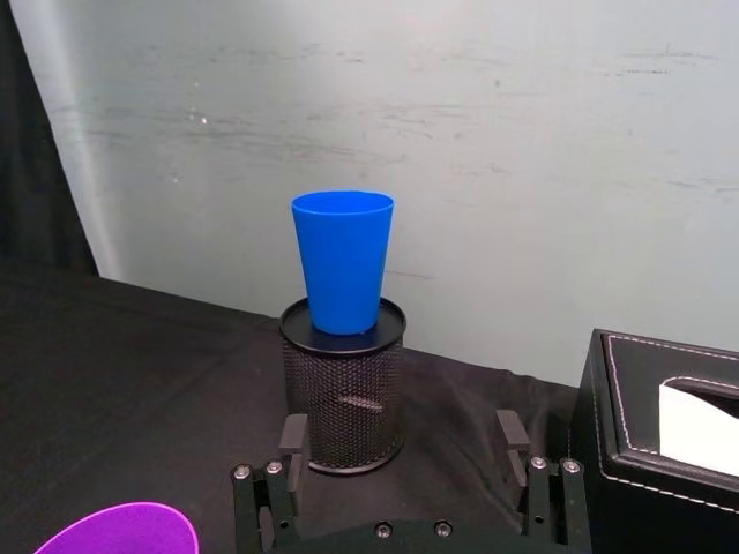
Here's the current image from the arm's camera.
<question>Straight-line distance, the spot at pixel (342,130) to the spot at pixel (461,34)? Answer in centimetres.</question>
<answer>21.8</answer>
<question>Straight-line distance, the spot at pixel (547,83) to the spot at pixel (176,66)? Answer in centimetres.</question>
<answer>60.6</answer>
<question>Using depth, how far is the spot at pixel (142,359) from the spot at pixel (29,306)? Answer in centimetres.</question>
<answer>20.8</answer>
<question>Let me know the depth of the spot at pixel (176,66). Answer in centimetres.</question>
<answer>77.7</answer>
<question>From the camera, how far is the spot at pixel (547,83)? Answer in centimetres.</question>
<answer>58.1</answer>
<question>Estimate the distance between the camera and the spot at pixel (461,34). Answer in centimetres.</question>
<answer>59.8</answer>
